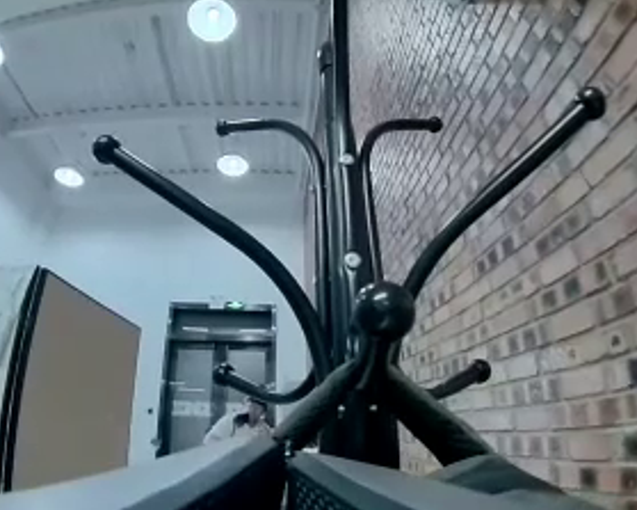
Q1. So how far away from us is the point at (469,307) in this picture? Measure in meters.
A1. 0.986 m from the camera.

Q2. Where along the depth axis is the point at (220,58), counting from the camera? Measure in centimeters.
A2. Close to 431.0 cm.

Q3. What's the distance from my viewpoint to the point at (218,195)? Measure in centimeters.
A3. 605.7 cm or so.

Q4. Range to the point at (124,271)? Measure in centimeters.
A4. The depth is 529.4 cm.

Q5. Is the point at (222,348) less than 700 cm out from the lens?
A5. yes

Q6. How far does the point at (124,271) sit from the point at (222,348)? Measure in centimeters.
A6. Close to 214.7 cm.

